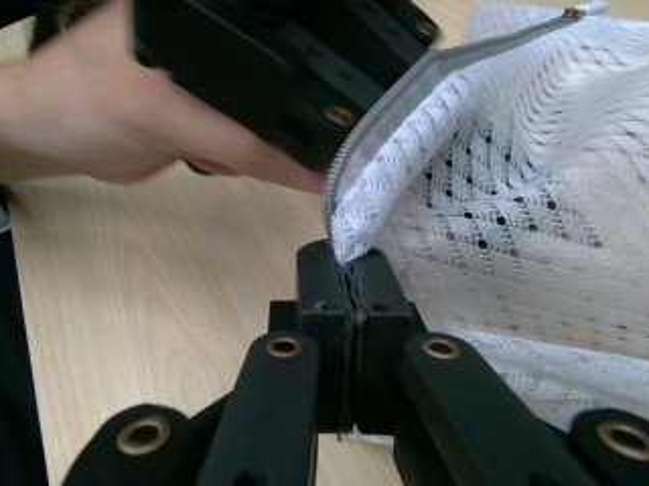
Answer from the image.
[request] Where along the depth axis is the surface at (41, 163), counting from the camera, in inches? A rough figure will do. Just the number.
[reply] 8
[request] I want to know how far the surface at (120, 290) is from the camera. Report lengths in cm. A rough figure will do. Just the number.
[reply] 24
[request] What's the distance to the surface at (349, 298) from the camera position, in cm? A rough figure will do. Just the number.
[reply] 9
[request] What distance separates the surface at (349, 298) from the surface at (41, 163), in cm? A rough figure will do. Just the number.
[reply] 18
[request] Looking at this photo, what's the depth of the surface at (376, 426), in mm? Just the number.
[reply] 80
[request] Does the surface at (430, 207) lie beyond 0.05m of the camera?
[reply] yes
